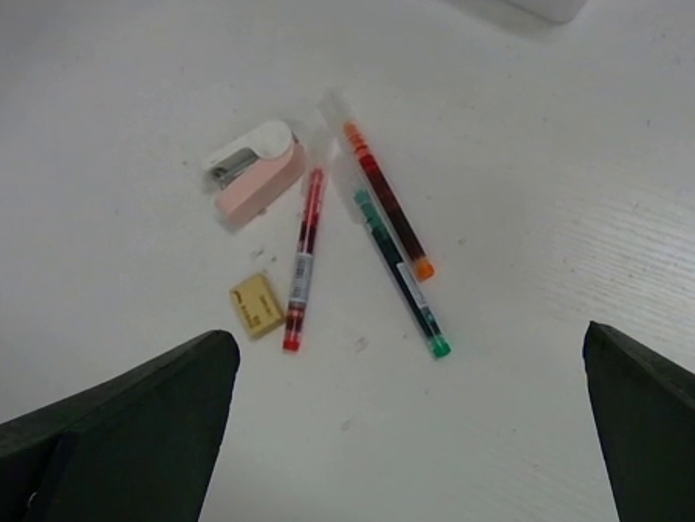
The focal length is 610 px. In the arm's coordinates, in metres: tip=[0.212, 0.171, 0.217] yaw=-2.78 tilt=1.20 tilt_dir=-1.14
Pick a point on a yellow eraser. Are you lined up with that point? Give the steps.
Yellow eraser: pixel (257, 305)
Spot straight below the gripper: (487, 411)
Offset right in the picture ≈ -0.131 m
Offset up in the picture ≈ 0.063 m
Picture right, in the arm's axes = (cos(yaw), sin(yaw)) = (cos(-2.78), sin(-2.78)) = (-0.935, -0.354)
Picture up, in the arm's axes = (-sin(yaw), cos(yaw)) = (0.354, -0.935)
Move = offset right * picture right + offset up * picture up = -0.131 * (-0.935, -0.354) + 0.063 * (0.354, -0.935) = (0.145, -0.013) m
New position = tip + move = (0.212, 0.171) + (0.145, -0.013) = (0.357, 0.158) m
Distance to move = sqrt(0.145^2 + (-0.013)^2) = 0.146 m
Lined up (within 0.02 m)? 0.146 >= 0.02, so no
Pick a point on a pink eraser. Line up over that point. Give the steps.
Pink eraser: pixel (263, 161)
Spot straight below the gripper: (487, 411)
Offset right in the picture ≈ -0.127 m
Offset up in the picture ≈ 0.147 m
Picture right, in the arm's axes = (cos(yaw), sin(yaw)) = (cos(-2.78), sin(-2.78)) = (-0.935, -0.354)
Picture up, in the arm's axes = (-sin(yaw), cos(yaw)) = (0.354, -0.935)
Move = offset right * picture right + offset up * picture up = -0.127 * (-0.935, -0.354) + 0.147 * (0.354, -0.935) = (0.171, -0.092) m
New position = tip + move = (0.212, 0.171) + (0.171, -0.092) = (0.383, 0.079) m
Distance to move = sqrt(0.171^2 + (-0.092)^2) = 0.194 m
Lined up to begin with (within 0.02 m)? 0.194 >= 0.02, so no
